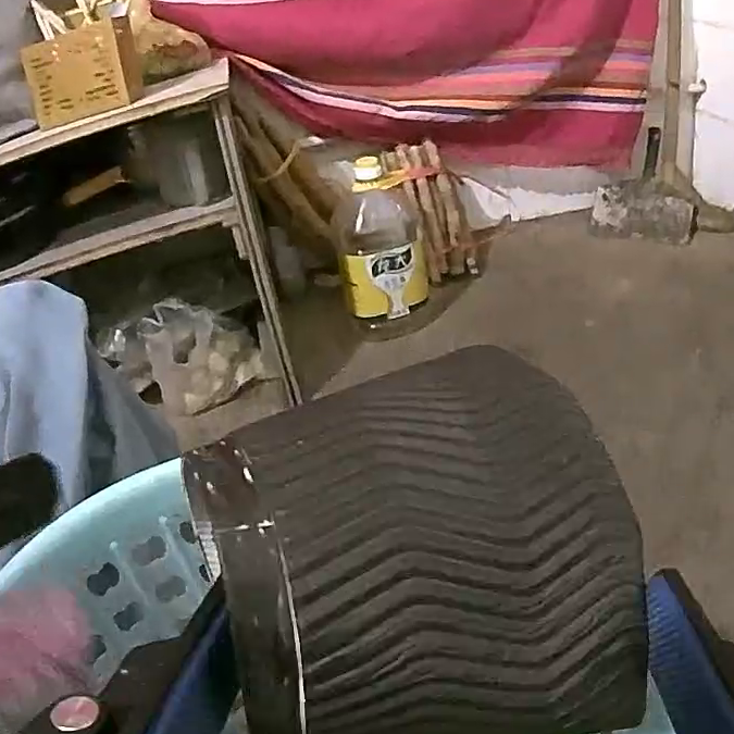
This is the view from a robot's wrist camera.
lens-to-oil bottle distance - 1190 millimetres
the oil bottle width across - 149 millimetres
